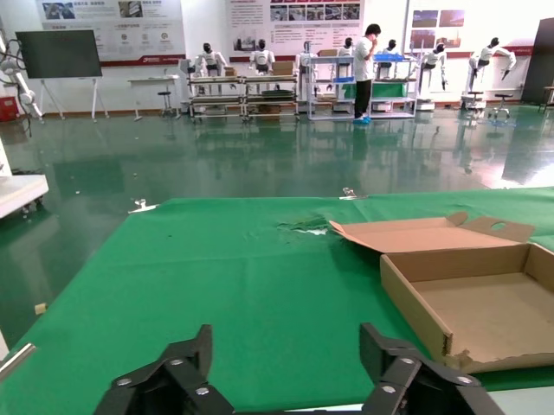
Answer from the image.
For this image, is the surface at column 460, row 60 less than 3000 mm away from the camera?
No
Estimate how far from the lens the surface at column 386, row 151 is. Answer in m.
Around 3.727 m
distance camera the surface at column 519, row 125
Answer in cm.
Around 462.5 cm
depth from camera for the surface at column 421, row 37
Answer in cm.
Around 551.8 cm
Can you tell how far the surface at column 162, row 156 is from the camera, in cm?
Around 380.6 cm
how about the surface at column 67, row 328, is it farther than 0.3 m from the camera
Yes
